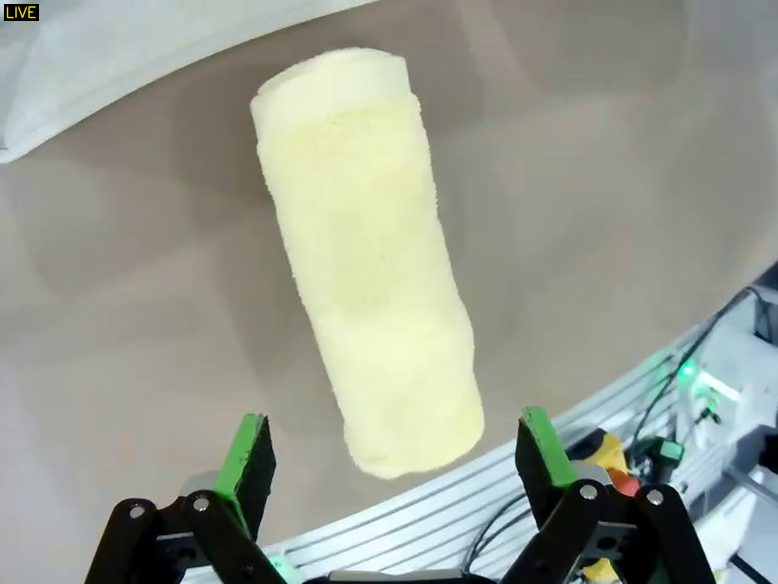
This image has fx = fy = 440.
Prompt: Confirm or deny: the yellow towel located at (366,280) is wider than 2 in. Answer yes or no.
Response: yes

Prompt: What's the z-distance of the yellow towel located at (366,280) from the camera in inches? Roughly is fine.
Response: That's 8 in.

